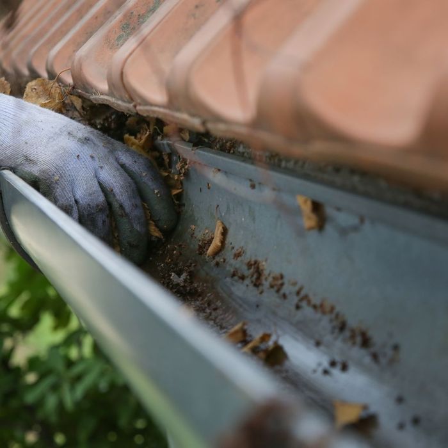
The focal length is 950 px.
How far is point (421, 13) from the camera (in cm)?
44.5
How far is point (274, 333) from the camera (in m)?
0.55
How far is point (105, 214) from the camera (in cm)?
69.9
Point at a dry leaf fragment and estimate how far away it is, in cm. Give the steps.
Pixel: (45, 94)
Endpoints: (26, 86), (63, 103)
Size in pixels = sqrt((63 - 26)^2 + (103 - 86)^2) = 41 px
Actual size ≈ 3.5 cm
Distance from the camera = focal length * actual size / size in pixels = 950 * 3.5 / 41 = 81.1 cm
